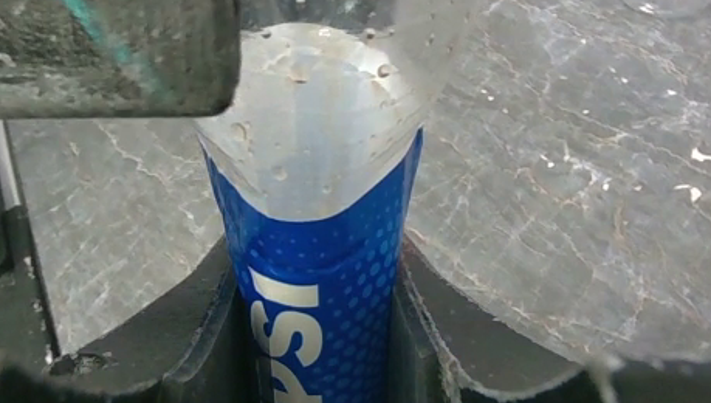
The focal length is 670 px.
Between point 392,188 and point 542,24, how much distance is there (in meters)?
0.38

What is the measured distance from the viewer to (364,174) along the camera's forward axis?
3.50 inches

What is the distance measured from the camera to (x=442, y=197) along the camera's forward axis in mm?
375

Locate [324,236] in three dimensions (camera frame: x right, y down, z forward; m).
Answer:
(-0.004, 0.005, 0.092)

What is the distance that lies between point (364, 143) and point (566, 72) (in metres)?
0.35

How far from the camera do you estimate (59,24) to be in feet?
0.19

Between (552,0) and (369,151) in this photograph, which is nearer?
(369,151)

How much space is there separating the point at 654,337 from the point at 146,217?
11.31 inches

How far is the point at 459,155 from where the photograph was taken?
15.33 inches

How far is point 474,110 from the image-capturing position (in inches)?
15.97

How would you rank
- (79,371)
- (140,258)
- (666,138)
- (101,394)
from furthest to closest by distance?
1. (140,258)
2. (666,138)
3. (79,371)
4. (101,394)

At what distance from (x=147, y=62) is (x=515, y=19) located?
0.42 meters

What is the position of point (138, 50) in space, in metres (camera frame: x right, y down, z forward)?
(-0.020, -0.014, 0.059)

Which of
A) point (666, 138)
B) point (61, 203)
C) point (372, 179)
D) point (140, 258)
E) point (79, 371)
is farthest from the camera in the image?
point (61, 203)

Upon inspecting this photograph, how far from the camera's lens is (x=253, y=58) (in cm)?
7.9

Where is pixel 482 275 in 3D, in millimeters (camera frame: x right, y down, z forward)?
(64, 37, 345)

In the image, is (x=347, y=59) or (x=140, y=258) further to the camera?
(x=140, y=258)

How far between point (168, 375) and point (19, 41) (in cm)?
3.6

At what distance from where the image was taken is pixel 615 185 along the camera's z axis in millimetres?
359

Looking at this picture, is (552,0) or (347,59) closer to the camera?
(347,59)

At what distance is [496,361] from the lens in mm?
76

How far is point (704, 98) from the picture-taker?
1.238ft

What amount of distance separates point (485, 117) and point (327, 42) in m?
0.33
